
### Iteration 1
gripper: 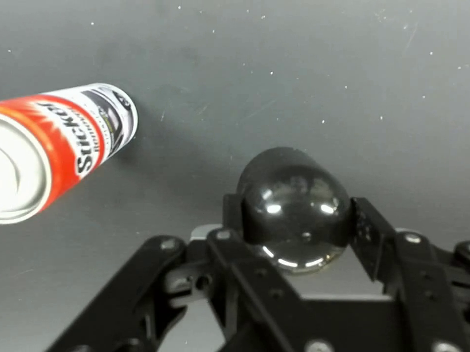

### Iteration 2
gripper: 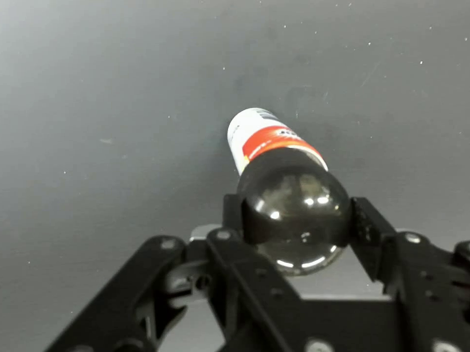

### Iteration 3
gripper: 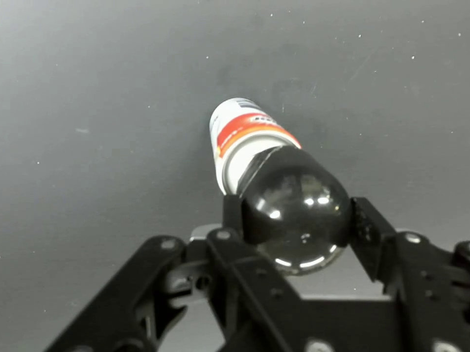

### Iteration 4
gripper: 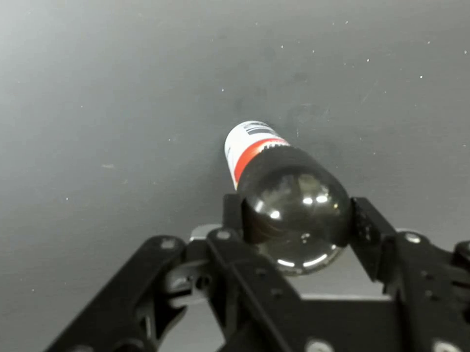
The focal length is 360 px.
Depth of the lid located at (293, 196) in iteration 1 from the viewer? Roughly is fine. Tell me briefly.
151 mm or so.
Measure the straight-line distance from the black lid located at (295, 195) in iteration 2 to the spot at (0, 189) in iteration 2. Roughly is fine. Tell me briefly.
Just about 320 mm.
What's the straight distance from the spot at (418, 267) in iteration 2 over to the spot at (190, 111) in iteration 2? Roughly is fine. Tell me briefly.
Roughly 272 mm.
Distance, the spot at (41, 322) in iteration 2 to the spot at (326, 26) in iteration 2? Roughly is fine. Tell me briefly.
I get 434 mm.
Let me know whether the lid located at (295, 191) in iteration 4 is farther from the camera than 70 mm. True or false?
True.
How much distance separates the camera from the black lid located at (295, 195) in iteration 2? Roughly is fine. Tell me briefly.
Looks like 152 mm.
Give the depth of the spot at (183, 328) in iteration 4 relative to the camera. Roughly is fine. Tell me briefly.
Looks like 408 mm.
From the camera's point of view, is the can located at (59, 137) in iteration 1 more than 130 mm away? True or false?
True.
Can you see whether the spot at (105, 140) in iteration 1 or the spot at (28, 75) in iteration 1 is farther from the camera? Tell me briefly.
The spot at (28, 75) in iteration 1 is the more distant one.
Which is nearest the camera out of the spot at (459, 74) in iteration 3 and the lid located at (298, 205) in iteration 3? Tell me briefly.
I'd say the lid located at (298, 205) in iteration 3.
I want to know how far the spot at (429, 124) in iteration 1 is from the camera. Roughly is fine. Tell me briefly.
I'd estimate 289 mm.
